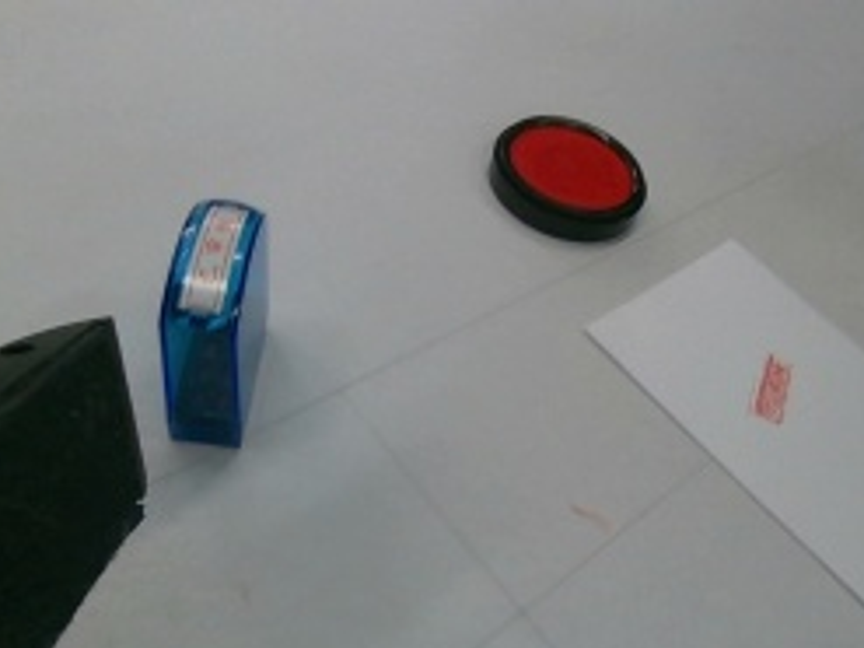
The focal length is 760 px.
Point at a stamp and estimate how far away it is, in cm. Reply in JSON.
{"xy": [211, 324], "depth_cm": 19.0}
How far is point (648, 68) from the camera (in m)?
0.41
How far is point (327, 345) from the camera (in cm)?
25.9
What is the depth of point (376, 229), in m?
0.29
